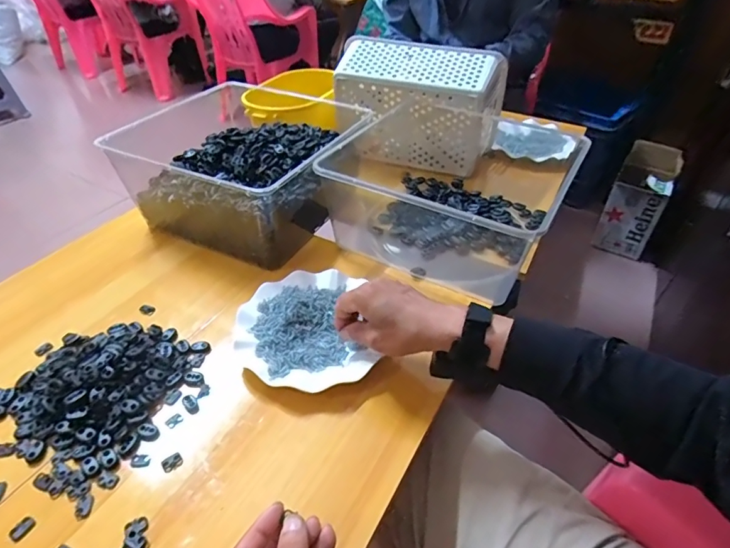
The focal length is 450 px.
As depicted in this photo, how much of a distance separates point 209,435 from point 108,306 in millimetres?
273

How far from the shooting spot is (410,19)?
1.372m

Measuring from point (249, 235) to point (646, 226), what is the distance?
4.311 feet

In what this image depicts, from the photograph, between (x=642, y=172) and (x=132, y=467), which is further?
(x=642, y=172)

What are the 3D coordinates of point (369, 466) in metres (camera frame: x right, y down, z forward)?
(0.005, 0.189, 0.444)

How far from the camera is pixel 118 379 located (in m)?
0.477

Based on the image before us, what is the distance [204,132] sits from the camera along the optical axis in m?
1.917

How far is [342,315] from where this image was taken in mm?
490

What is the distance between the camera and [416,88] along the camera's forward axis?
757 mm

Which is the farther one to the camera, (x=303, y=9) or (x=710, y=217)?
(x=303, y=9)

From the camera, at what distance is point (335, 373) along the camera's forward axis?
0.495 m

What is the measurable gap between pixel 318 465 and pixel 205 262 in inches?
14.29

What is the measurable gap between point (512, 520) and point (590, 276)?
1292mm

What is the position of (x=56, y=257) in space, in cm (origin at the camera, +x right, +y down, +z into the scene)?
(-45.3, -2.3, 66.4)

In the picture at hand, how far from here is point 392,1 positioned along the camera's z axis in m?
1.372

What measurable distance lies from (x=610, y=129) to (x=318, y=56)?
1418mm

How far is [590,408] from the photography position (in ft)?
1.304

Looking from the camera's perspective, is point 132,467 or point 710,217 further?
point 710,217

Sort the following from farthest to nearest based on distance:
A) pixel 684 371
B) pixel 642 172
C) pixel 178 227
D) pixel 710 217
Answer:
pixel 642 172, pixel 710 217, pixel 178 227, pixel 684 371

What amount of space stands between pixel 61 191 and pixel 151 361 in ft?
5.286

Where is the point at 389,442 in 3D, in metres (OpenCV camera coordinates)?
(0.024, 0.170, 0.458)

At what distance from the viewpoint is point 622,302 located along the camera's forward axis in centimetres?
151.3

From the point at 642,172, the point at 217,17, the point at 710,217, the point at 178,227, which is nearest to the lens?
the point at 178,227
